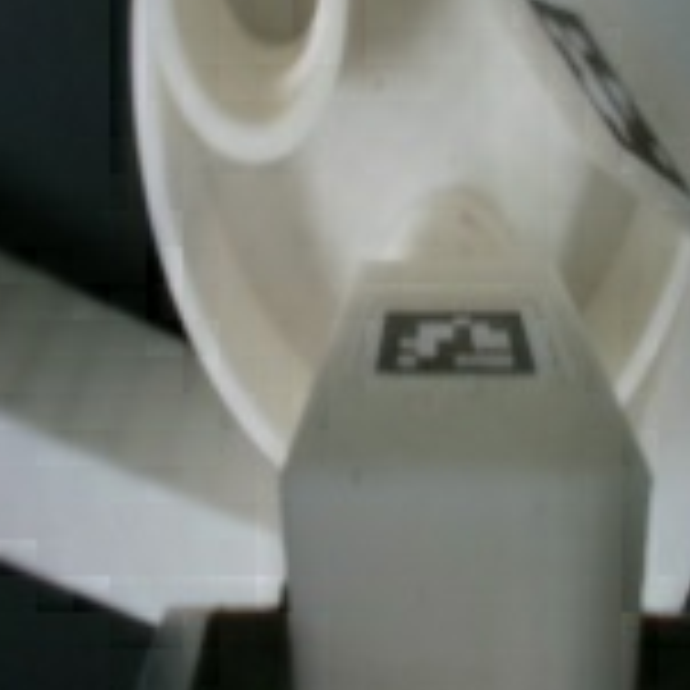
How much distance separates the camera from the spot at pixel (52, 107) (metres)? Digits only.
0.161
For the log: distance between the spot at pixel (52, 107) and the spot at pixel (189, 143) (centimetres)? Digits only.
4.3
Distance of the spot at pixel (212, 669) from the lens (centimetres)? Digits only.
7.8
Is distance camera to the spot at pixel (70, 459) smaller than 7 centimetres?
No
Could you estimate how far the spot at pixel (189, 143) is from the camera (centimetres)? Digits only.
13.5
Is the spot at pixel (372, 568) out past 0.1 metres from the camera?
No
